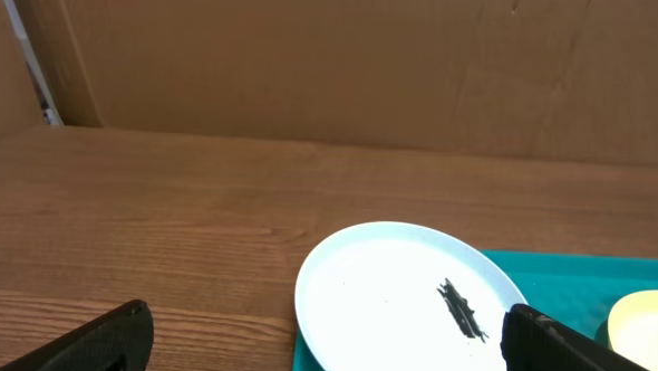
Of the surface at (302, 222) and the surface at (358, 30), which has the smaller depth? Answer: The surface at (302, 222).
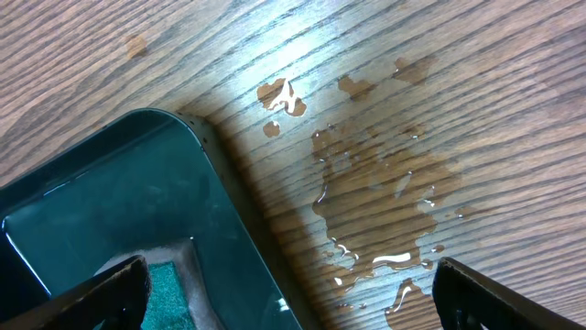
Of the surface at (362, 293) and the surface at (515, 129), which has the smaller depth? Answer: The surface at (515, 129).
